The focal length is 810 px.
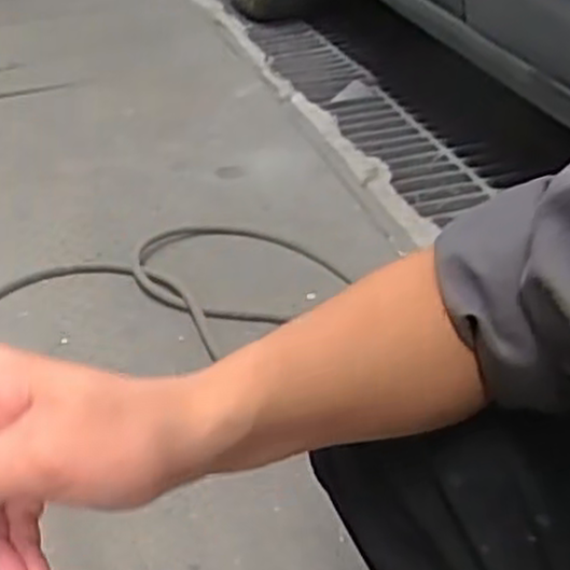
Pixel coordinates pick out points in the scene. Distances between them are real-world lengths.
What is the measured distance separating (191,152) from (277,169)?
20.0cm

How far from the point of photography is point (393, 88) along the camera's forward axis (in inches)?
78.58

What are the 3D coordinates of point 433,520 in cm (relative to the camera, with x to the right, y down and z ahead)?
(8.7, 14.1, 48.5)

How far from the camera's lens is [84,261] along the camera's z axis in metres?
1.367

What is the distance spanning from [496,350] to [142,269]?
91.0 centimetres

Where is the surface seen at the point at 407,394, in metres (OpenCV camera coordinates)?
(0.059, 0.056, 0.414)

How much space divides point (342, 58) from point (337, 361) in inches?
73.52

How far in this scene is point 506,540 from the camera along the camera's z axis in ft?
1.529

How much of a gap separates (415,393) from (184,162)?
4.442ft

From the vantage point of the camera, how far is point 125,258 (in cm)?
133.8

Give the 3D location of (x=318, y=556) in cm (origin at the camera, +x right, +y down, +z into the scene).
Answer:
(3.7, 28.9, 84.5)

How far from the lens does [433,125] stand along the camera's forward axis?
184.2 centimetres

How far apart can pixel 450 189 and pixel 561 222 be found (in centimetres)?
120.7

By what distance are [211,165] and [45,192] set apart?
358mm

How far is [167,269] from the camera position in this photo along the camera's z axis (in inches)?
50.11

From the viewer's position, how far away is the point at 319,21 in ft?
7.737

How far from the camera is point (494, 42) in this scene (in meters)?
1.409

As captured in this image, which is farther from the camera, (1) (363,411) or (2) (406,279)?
(2) (406,279)

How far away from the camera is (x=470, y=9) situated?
4.541 ft
